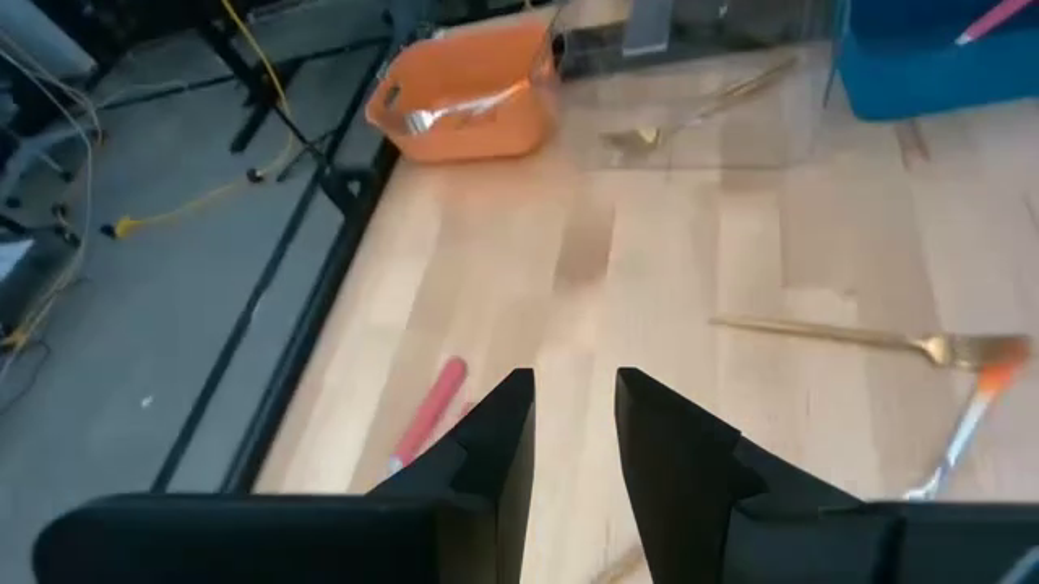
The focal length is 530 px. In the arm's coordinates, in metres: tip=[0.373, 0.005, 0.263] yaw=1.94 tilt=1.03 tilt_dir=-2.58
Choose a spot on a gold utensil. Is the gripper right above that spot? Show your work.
Gold utensil: at (968, 351)
Where the gripper would land: below the image
Offset right in the image ≈ 0.204 m
Offset up in the image ≈ 0.122 m
Image right, in the arm's axes = (cos(yaw), sin(yaw)) = (cos(1.94), sin(1.94)) = (-0.361, 0.933)
Image up, in the arm's axes = (-sin(yaw), cos(yaw)) = (-0.933, -0.361)
Move = offset right · image right + offset up · image up = 0.204 · (-0.361, 0.933) + 0.122 · (-0.933, -0.361) = (-0.187, 0.146) m
Target = tip + move = (0.373, 0.005) + (-0.187, 0.146) = (0.186, 0.151) m
Distance to move = √((-0.187)² + 0.146²) = 0.237 m
Lined up (within 0.02 m)? 0.237 ≥ 0.02, so no
